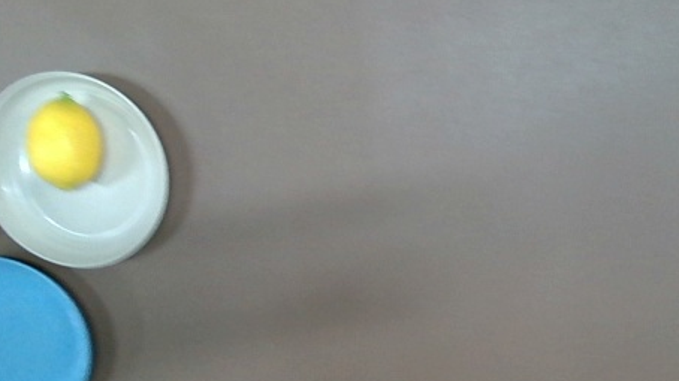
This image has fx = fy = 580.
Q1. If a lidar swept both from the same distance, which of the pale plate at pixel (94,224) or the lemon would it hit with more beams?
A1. the pale plate

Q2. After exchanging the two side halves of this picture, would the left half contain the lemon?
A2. no

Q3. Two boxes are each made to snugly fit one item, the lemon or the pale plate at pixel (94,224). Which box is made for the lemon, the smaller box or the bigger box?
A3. the smaller box

